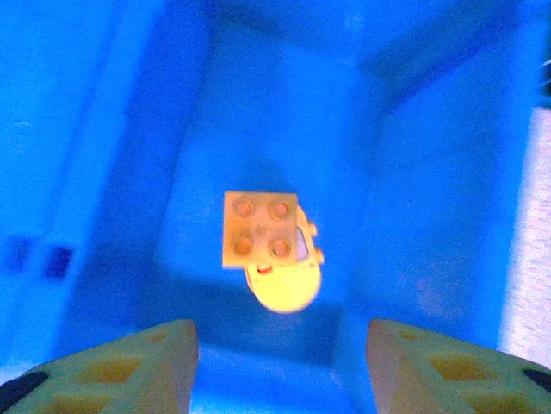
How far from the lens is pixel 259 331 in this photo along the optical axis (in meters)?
0.208

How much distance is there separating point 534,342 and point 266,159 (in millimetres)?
237

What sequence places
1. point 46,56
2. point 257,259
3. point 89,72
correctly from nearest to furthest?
point 89,72 < point 257,259 < point 46,56

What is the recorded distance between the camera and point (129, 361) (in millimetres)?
70

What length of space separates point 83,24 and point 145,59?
19mm

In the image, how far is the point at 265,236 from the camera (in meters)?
0.143

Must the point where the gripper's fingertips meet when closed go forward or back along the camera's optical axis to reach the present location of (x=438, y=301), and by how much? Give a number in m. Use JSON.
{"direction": "forward", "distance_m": 0.046}

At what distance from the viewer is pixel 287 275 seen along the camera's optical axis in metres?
0.181

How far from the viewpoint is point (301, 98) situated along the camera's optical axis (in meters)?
0.224

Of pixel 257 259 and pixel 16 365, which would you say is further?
pixel 257 259

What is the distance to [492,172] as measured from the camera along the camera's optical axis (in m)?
0.130

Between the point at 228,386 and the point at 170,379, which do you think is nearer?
the point at 170,379

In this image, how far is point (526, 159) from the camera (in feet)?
0.416

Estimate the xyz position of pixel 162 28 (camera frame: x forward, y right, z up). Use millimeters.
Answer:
(115, -40, 63)

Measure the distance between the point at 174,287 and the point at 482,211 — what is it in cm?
16.5

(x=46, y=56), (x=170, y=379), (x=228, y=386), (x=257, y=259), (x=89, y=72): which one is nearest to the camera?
(x=170, y=379)

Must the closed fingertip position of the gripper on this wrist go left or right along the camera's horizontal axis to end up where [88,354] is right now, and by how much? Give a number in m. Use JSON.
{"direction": "left", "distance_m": 0.041}

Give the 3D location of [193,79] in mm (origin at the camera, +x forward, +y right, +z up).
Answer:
(188, -47, 73)

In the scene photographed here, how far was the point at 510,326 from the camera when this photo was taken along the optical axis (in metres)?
0.243

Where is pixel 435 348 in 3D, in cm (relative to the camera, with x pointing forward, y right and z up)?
(7.1, 3.4, -2.9)

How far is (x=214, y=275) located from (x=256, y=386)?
67mm

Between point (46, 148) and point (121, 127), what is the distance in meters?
0.021

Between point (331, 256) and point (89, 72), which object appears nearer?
point (89, 72)

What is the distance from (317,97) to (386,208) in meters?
0.087

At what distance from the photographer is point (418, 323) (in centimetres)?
14.7

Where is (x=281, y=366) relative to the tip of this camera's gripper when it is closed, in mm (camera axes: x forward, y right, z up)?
(114, 1, -61)

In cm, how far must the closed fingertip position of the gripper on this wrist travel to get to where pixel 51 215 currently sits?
7.3
